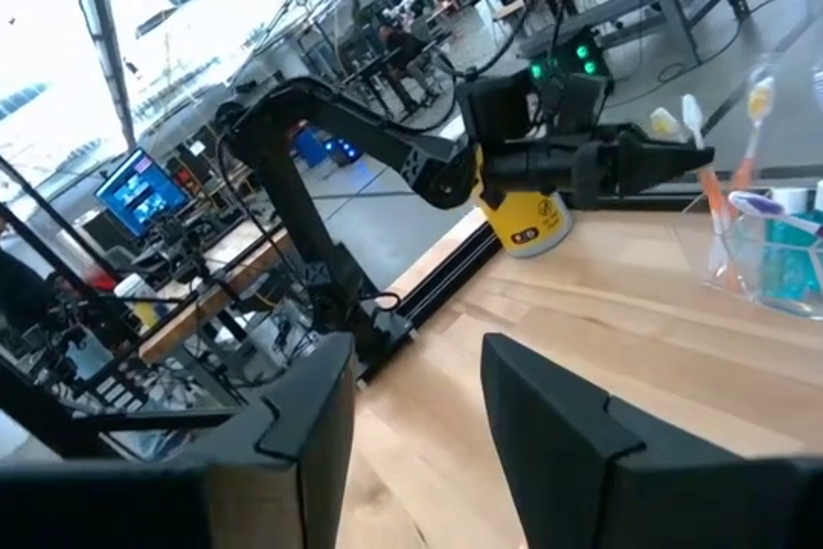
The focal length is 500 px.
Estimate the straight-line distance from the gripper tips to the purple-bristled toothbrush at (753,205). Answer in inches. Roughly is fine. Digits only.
17
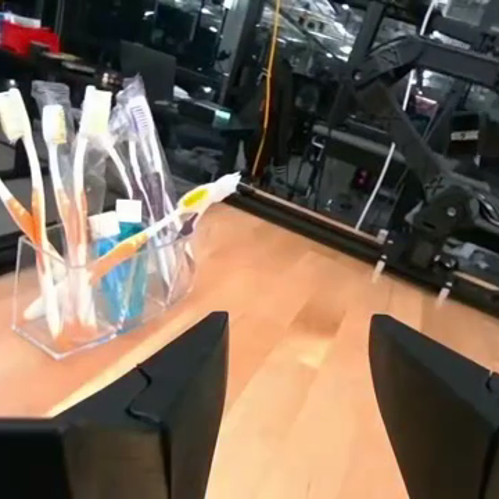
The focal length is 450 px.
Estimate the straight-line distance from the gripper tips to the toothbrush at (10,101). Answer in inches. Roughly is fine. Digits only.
11
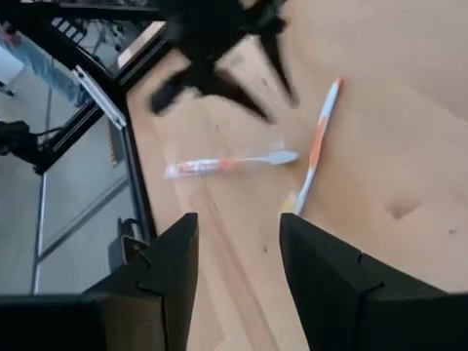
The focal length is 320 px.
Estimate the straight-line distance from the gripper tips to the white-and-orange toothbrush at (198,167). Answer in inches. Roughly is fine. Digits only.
13
